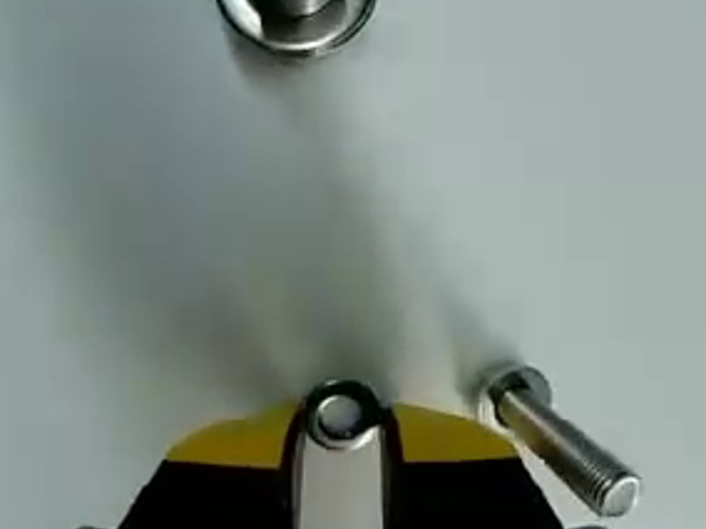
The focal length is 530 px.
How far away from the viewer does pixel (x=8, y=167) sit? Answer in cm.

Roughly 12.2 cm

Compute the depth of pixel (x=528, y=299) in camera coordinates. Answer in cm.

Roughly 13.9 cm

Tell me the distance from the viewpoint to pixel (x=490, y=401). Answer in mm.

Roughly 137 mm

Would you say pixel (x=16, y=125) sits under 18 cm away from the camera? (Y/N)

Y

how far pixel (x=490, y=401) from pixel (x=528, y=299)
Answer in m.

Roughly 0.030 m

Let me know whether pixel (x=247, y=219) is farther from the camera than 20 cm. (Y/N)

N

